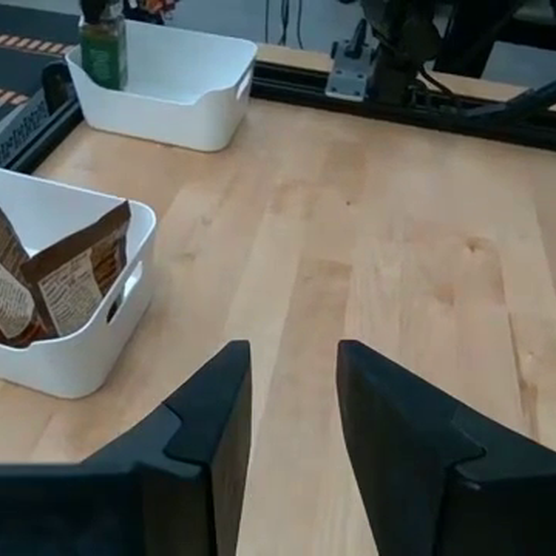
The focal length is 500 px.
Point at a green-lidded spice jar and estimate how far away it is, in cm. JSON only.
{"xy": [102, 23], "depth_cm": 52.0}
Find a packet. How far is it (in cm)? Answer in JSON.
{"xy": [74, 269], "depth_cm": 30.4}
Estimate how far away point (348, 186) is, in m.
0.553
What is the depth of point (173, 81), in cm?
65.9
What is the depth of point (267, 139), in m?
0.608
